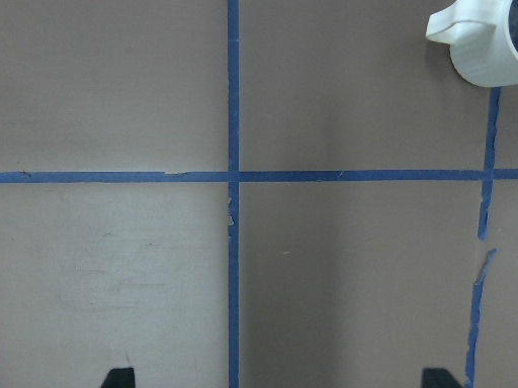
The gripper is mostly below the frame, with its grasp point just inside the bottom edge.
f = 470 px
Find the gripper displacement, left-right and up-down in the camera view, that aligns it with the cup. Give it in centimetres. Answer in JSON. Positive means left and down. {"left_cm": -17.2, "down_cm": -16.3}
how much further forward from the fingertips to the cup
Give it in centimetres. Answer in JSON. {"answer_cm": 19.0}
